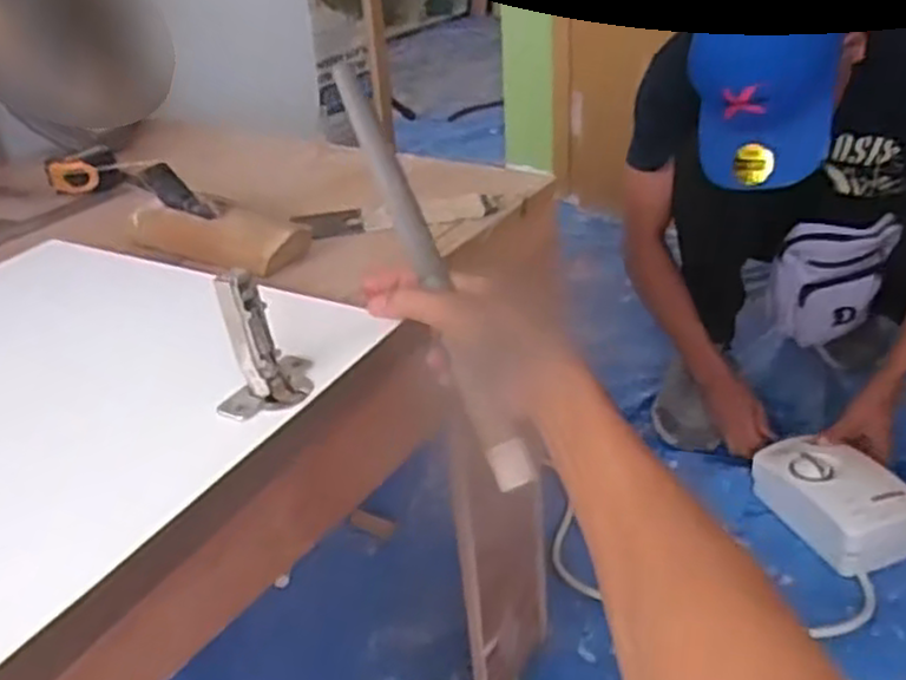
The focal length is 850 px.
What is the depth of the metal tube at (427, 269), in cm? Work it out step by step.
Edges: (343, 63), (522, 487)
Real size ≈ 30.1 cm
Size in pixels = √((522 - 343)² + (487 - 63)²) = 460 px
Distance from the camera = focal length × real size / size in pixels = 850 × 30.1 / 460 = 55.6 cm
